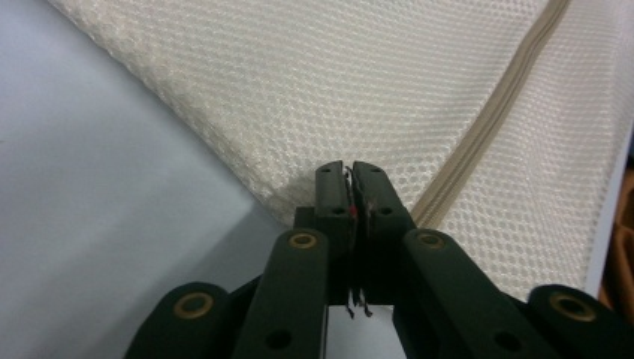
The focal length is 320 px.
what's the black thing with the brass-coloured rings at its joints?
a robot gripper
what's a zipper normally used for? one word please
fastening
Please tell me the depth of the spot at pixel x=522, y=217 as seen from the camera. Use m.
roughly 0.129 metres
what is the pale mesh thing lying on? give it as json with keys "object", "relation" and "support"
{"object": "pale mesh fabric item", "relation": "on", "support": "smooth light grey surface"}
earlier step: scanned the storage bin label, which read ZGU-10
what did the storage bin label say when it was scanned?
it said ZGU-10
Which is closer: the zipper at x=486, y=127, the spot at pixel x=178, y=74?
the spot at pixel x=178, y=74
Let me check the distance from the spot at pixel x=38, y=17 to the zipper at x=486, y=127. Use m.
roughly 0.164 metres
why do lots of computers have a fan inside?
it blows hot air away so the parts don't overheat.
farther from camera: the spot at pixel x=588, y=202 than the spot at pixel x=413, y=180? Yes or no?
yes
